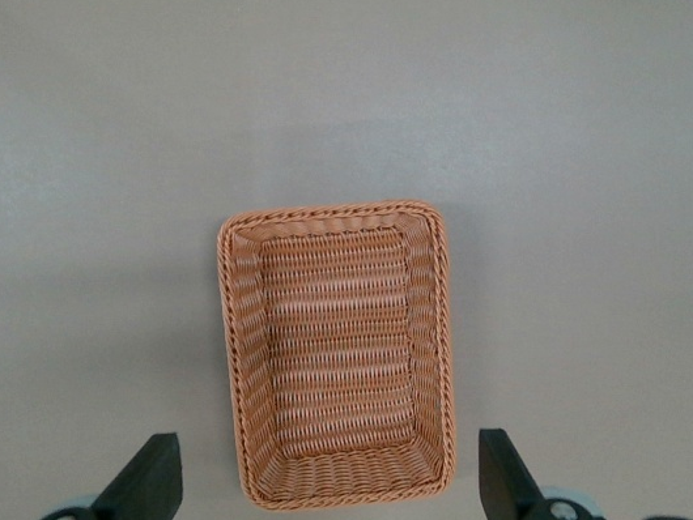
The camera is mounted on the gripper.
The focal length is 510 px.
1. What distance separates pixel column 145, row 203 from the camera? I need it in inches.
23.5 in
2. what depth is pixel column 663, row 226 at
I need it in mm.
600 mm
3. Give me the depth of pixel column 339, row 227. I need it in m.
0.582 m
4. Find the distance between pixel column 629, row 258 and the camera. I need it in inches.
23.8 in
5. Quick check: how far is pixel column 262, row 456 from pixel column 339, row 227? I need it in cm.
28.2 cm
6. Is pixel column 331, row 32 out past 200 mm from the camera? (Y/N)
Y
